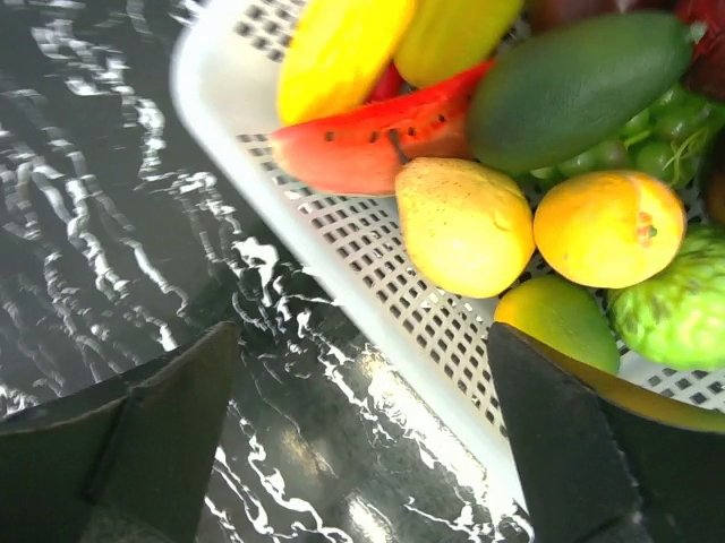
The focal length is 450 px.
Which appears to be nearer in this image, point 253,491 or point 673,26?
point 673,26

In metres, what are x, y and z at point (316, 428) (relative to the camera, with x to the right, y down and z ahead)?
(-0.042, 0.126, 0.366)

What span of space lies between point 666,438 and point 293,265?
1.000 ft

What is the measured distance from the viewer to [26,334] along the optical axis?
0.45m

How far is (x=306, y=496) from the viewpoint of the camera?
381mm

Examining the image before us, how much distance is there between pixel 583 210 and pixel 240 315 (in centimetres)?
27.2

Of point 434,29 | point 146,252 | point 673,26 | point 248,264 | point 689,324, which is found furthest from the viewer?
point 146,252

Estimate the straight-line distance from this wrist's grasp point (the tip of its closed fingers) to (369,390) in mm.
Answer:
210

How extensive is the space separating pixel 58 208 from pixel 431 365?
0.38 m

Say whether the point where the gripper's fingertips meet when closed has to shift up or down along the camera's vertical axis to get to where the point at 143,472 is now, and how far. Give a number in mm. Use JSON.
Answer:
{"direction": "down", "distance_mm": 20}

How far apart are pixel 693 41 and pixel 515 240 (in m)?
0.11

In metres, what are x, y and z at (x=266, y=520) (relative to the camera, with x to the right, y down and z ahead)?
(-0.090, 0.221, 0.397)

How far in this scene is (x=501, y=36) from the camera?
0.24 m

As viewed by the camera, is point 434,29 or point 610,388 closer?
point 610,388

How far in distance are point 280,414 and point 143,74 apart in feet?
1.00

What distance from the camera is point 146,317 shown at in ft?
1.31

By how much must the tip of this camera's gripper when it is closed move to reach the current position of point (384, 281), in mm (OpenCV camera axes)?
(11, -17, 94)

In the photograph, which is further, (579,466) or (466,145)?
(466,145)

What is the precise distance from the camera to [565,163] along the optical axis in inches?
9.02

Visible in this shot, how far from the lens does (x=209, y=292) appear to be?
37.5 cm

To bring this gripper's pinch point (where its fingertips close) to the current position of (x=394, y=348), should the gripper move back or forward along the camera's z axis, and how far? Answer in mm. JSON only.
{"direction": "forward", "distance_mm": 70}

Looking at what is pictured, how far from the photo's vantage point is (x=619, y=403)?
0.265 ft

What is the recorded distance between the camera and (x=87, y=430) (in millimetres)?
70

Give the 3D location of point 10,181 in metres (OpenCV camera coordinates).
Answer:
(-0.340, -0.091, 0.419)

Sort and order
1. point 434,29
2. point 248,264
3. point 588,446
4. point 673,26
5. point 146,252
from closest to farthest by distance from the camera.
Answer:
point 588,446, point 673,26, point 434,29, point 248,264, point 146,252

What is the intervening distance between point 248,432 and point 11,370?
283 mm

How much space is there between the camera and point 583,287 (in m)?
0.24
